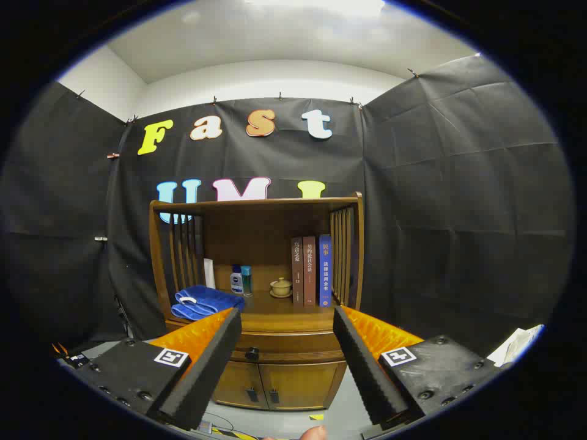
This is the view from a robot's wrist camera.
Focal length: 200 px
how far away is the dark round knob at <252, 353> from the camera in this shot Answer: 0.406 m.
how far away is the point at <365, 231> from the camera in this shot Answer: 1.210 m.
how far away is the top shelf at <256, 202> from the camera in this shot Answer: 0.466 m.
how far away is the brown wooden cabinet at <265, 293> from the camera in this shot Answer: 0.736 m.
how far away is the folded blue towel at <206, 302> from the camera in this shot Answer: 0.504 m.
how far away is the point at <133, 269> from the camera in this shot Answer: 1.043 m.
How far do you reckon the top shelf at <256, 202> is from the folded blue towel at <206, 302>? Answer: 0.367 m.
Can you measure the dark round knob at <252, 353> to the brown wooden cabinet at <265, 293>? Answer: 0.337 m.
